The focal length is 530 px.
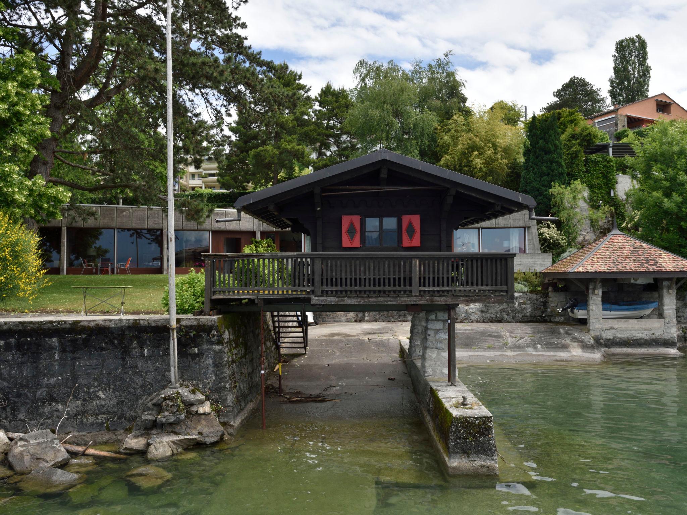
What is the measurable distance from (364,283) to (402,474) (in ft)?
15.3

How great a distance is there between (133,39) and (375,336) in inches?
598

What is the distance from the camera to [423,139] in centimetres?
3691

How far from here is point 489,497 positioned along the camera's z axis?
8969 mm

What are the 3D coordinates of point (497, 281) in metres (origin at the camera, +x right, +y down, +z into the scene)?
(3.53, 0.55, 12.05)

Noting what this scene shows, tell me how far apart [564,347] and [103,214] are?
25605 millimetres

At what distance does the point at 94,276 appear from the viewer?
85.3 ft

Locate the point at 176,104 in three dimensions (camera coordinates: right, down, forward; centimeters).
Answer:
(-643, -590, 2027)

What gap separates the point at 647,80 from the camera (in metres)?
61.8

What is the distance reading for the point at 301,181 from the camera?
1260cm

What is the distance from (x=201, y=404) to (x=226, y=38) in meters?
14.6

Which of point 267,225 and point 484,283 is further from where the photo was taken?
point 267,225

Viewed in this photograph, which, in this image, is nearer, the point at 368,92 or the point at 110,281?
the point at 110,281

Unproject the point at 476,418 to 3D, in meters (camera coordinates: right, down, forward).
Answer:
(2.51, 3.04, 9.91)

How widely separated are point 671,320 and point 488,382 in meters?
11.1

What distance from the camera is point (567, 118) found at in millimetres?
38438

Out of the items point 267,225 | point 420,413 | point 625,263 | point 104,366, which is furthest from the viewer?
point 267,225

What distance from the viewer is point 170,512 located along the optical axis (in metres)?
8.57

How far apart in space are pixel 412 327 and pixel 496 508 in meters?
8.35

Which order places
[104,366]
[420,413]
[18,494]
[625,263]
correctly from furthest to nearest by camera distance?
[625,263]
[420,413]
[104,366]
[18,494]

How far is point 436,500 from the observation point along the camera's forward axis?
888 cm

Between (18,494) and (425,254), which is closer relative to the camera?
(18,494)

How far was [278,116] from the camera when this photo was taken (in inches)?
928
